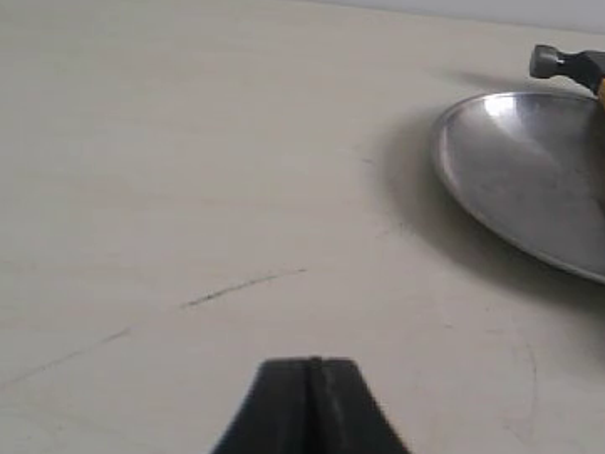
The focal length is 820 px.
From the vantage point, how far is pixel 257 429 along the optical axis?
3.69 inches

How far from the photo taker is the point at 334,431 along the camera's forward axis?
94 mm

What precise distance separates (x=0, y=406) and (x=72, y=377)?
2.9 cm

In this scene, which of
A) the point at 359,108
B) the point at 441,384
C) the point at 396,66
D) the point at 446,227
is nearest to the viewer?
the point at 441,384

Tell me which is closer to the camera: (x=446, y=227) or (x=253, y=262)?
(x=253, y=262)

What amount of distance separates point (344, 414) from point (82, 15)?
1.846ft

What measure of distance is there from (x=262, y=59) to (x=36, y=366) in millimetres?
316

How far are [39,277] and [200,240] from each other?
3.11 inches

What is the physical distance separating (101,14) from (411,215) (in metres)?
0.303

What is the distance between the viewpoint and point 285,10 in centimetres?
66.1

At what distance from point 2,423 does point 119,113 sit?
0.781 ft

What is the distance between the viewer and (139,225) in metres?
0.418

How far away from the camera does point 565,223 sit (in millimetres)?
468

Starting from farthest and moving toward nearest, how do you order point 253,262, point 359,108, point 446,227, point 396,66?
point 396,66, point 359,108, point 446,227, point 253,262

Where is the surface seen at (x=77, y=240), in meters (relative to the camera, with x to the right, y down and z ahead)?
(-0.109, 0.006, 0.402)

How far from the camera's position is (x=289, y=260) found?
1.346 ft

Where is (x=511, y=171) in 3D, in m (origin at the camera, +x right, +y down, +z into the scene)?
(0.128, -0.034, 0.502)

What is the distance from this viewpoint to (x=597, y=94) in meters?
0.561

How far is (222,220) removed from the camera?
429 millimetres

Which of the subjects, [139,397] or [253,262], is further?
[253,262]

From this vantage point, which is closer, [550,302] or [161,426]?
[161,426]

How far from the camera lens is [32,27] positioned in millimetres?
580

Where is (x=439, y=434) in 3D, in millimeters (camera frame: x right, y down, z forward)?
(55, 83, 336)
